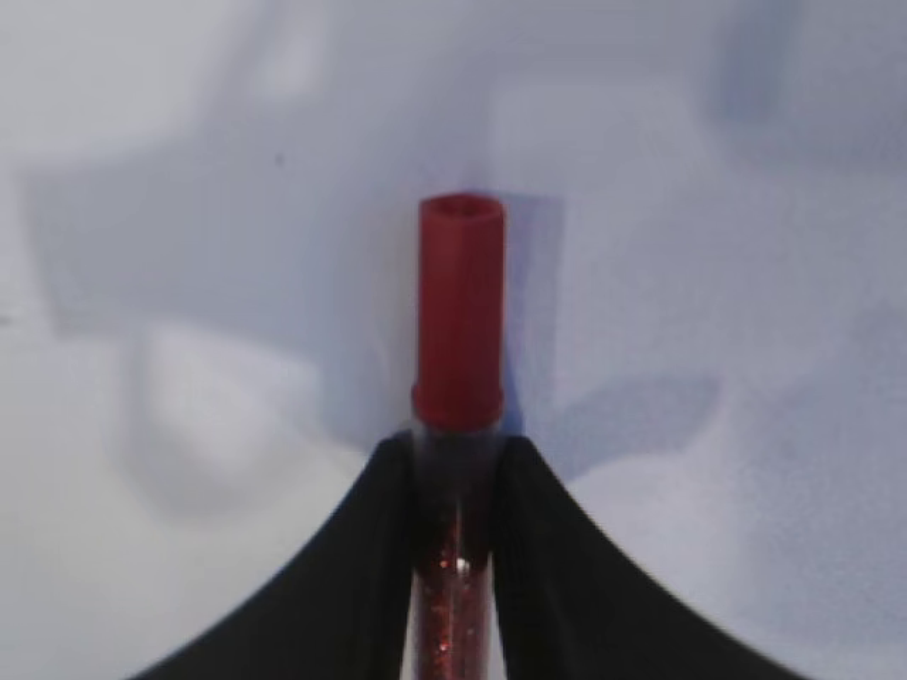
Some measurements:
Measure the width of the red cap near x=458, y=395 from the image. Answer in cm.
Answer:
1.2 centimetres.
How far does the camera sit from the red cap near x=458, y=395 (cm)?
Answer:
10.2 centimetres.
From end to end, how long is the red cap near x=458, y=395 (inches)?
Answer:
1.4 inches.
